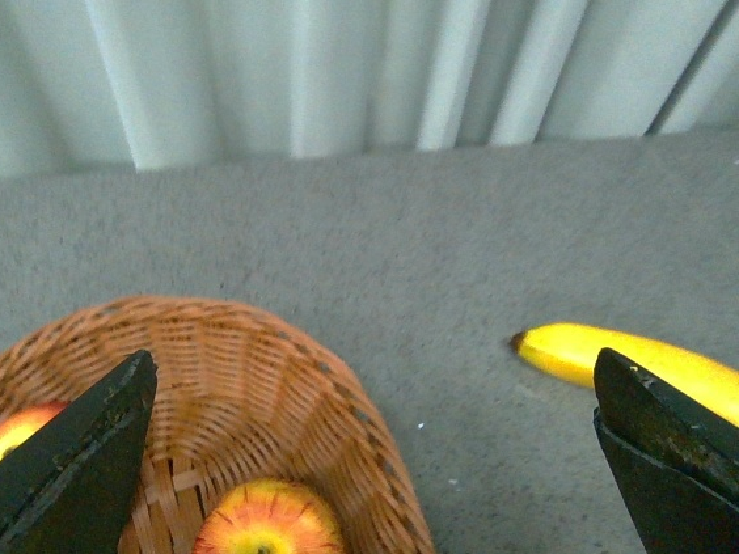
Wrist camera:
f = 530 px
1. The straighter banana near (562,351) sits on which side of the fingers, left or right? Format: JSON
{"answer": "right"}
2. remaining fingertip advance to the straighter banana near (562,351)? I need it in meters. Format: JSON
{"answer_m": 0.170}
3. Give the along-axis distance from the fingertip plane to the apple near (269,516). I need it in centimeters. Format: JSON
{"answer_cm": 5.3}
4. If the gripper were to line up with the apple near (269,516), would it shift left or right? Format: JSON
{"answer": "left"}
